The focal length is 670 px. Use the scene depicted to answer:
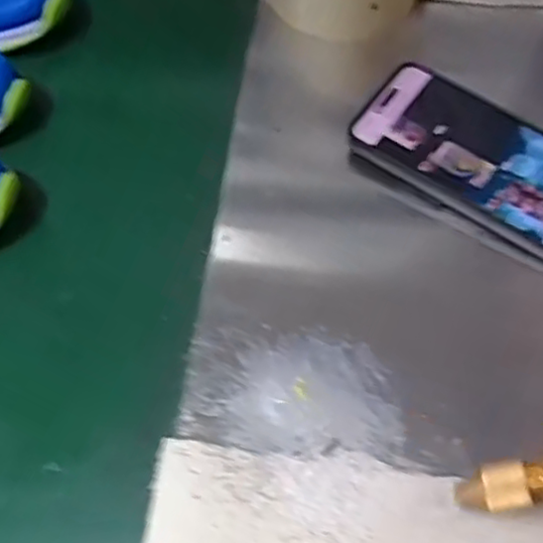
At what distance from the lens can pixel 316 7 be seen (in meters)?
0.483

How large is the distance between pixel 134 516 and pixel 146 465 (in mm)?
29

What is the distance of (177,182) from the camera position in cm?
46.9

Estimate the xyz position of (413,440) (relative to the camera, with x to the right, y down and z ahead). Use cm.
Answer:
(7.6, 9.1, 34.1)

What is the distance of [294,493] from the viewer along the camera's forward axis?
1.046ft

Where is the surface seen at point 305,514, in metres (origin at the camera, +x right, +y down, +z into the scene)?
(0.017, 0.121, 0.312)

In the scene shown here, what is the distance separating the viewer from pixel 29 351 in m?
0.420

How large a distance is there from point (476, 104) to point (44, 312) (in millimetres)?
299

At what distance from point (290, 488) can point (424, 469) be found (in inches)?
2.85

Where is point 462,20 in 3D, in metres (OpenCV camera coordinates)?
(0.143, -0.177, 0.524)

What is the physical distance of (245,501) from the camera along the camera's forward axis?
0.319 meters

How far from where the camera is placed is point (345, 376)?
1.192 feet

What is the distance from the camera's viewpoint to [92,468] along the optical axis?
1.220 feet

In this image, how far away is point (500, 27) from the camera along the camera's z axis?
1.717ft

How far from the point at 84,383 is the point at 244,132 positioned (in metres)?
0.425

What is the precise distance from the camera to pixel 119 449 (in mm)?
376

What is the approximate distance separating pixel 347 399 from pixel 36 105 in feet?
1.050

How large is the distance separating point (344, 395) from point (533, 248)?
14.7 cm
